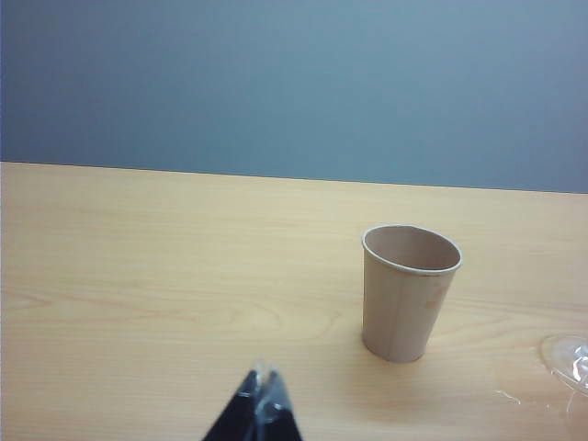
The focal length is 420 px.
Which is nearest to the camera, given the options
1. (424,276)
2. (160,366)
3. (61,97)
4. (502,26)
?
(424,276)

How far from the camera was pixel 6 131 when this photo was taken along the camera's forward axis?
0.71 meters

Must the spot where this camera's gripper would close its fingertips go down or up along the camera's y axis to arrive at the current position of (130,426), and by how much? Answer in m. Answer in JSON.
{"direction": "down", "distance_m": 0.096}

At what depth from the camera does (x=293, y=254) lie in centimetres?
48.6

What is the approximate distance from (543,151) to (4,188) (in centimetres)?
86.2

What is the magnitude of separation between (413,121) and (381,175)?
10.5 cm

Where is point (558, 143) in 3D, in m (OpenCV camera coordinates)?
(0.436, -0.133, 0.714)

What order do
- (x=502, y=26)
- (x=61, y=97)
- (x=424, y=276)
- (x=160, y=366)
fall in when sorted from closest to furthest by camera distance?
(x=424, y=276)
(x=160, y=366)
(x=502, y=26)
(x=61, y=97)

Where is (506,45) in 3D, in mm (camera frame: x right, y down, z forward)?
(317, -273, 650)

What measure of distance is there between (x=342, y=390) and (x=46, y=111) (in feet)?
2.19

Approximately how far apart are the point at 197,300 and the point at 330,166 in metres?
0.40

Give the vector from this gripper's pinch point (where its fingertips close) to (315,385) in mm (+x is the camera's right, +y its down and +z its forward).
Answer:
(20, 85, 217)

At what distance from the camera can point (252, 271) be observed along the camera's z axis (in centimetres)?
45.0

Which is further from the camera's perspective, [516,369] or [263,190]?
[263,190]

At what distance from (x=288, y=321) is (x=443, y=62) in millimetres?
500

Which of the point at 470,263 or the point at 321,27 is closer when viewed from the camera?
the point at 470,263

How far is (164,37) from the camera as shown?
64.5 centimetres

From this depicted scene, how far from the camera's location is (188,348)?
34.0cm

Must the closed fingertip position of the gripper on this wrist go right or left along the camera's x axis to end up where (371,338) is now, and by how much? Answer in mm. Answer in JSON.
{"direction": "right", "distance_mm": 66}

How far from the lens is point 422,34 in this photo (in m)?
0.64

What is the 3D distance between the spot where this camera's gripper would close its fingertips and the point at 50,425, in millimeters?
252

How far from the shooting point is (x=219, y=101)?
685 millimetres

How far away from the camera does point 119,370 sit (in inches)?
12.42

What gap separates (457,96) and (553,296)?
37.2 cm

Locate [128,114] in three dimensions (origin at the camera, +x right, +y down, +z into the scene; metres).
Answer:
(-0.287, -0.178, 0.694)

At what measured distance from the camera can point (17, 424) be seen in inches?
10.59

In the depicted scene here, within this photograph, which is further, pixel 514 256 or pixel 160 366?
pixel 514 256
